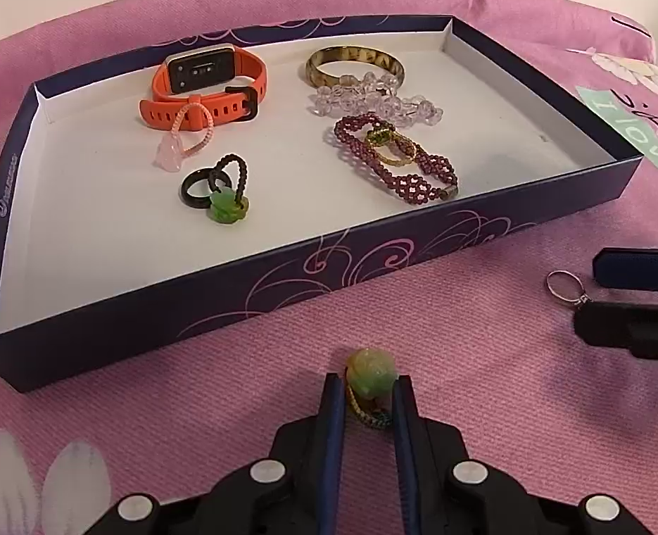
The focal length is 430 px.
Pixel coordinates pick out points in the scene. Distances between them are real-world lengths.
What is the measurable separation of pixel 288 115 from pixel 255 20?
14.4 centimetres

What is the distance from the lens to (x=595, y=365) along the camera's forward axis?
0.135 meters

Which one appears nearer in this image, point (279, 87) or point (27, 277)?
point (27, 277)

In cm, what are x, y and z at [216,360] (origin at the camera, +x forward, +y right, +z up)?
(13.3, -3.6, -2.9)

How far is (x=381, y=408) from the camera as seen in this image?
0.122m

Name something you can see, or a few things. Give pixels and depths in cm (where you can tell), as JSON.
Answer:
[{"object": "navy tray", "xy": [290, 284], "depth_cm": 13.6}, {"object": "gold bangle", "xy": [354, 65]}, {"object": "ring", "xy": [561, 286]}, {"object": "green charm", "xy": [219, 198], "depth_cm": 16.6}, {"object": "maroon beaded bracelet", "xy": [407, 185]}, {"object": "pink charm", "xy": [174, 152], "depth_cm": 18.7}]

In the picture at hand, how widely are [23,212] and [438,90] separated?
0.245 m

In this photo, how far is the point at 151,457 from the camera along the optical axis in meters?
0.110

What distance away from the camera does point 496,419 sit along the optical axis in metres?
0.123

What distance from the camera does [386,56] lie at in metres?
0.262

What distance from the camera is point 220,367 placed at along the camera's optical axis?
0.131 meters

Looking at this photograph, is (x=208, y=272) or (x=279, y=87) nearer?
(x=208, y=272)

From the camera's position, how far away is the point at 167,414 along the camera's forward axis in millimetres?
119

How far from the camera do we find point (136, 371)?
0.128 metres

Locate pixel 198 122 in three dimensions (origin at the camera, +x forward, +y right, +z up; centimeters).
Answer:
(20.4, -6.7, 7.3)

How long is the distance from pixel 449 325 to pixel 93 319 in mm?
115

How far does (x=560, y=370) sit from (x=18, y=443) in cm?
18.8

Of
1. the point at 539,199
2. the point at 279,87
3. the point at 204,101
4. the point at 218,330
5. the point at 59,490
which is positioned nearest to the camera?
the point at 59,490
